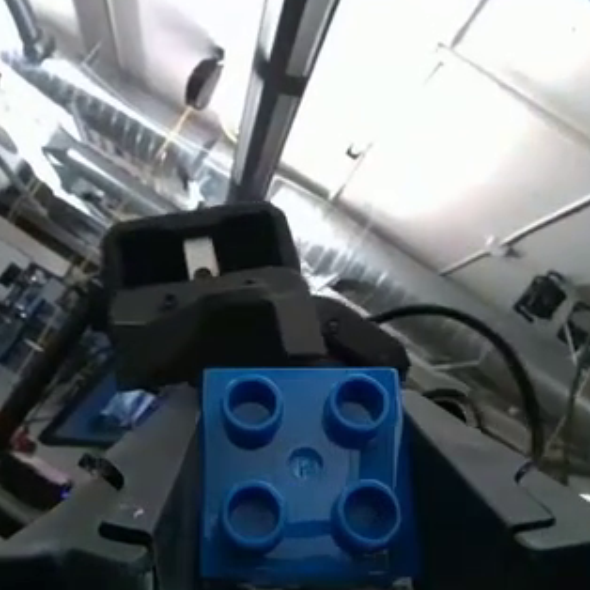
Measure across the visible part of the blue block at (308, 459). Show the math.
Physical span ≈ 3.1 cm
Endpoints: (308, 369), (308, 583)
Span in pixels = 583 − 369 = 214 px
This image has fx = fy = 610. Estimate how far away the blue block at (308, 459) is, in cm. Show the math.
Distance = focal length × physical span / span in pixels = 610 × 3.1 / 214 = 8.8 cm
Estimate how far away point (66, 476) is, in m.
1.144
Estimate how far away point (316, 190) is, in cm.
410.5
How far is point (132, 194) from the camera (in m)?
4.798
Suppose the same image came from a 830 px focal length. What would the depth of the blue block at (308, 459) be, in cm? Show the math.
Distance = focal length × physical span / span in pixels = 830 × 3.1 / 214 = 12.0 cm
